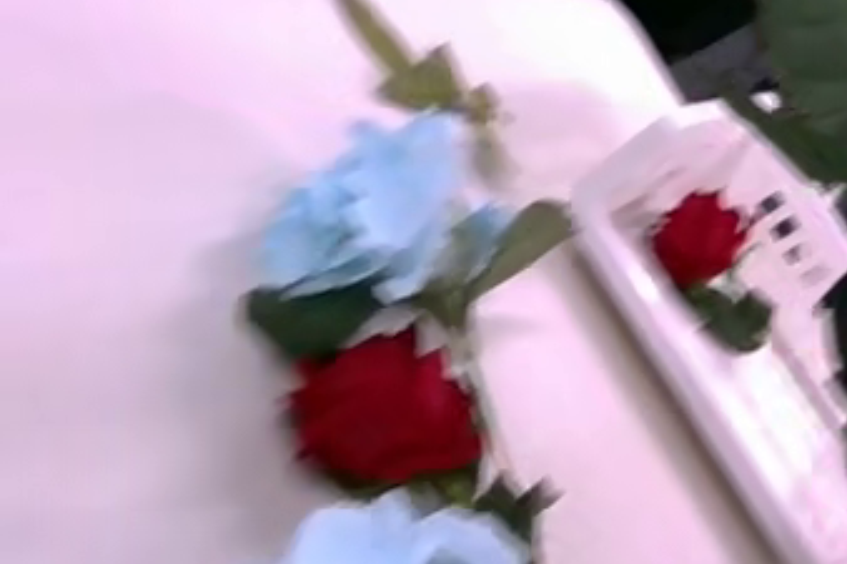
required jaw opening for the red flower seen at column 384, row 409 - 3 in
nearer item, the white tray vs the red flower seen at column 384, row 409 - The red flower
